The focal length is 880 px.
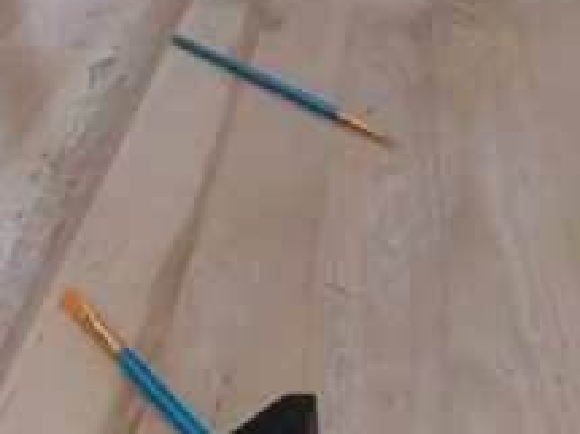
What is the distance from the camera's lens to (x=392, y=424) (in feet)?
0.835

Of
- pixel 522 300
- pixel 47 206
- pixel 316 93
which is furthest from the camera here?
pixel 316 93

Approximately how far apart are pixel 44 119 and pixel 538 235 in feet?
0.787

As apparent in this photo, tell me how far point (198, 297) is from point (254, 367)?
0.042 m

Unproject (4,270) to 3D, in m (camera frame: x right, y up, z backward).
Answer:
(-0.105, -0.021, -0.333)

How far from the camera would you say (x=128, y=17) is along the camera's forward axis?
52.5cm

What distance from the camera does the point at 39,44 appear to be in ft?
1.640

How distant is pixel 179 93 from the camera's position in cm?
44.1

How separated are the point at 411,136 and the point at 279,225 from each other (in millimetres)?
85

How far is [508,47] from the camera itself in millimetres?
461

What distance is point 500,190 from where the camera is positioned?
0.352 metres

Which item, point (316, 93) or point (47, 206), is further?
point (316, 93)

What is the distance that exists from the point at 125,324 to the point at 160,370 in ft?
0.091

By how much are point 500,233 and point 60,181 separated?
18.6 cm

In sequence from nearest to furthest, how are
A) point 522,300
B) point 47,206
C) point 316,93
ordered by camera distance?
point 522,300
point 47,206
point 316,93

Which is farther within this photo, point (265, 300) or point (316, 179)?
point (316, 179)

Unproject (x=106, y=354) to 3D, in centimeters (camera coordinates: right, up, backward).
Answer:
(-5.9, -4.6, -29.1)

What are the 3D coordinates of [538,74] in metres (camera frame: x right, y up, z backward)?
(0.126, 0.072, -0.435)

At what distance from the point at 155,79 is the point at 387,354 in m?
0.233

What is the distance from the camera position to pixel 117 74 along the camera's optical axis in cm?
46.5

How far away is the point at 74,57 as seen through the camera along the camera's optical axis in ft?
1.588

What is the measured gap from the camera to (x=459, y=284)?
306 mm

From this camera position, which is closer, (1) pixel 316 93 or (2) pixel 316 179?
(2) pixel 316 179
